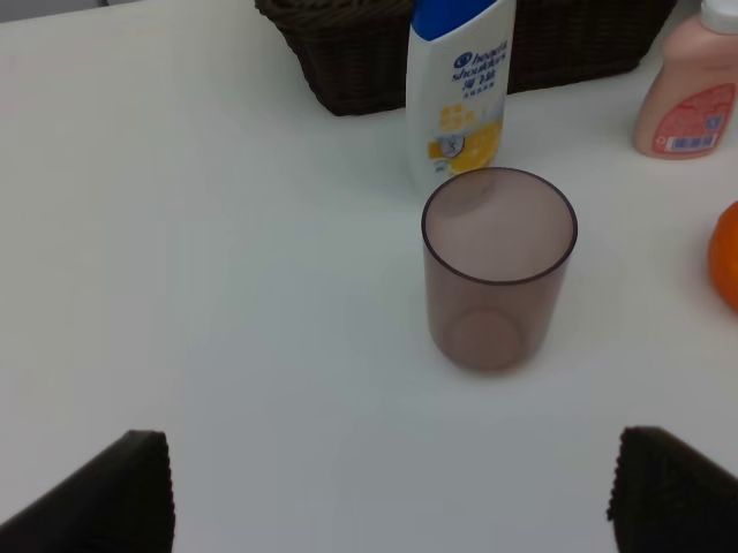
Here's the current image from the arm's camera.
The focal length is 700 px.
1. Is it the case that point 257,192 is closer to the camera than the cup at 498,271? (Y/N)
N
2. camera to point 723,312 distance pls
40.4 cm
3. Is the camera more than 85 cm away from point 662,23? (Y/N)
N
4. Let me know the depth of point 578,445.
36.3 cm
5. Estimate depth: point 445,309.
34.7 cm
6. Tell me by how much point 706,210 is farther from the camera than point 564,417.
7.7 cm
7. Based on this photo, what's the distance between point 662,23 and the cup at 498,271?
24.4 cm
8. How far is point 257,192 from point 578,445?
25.9 cm
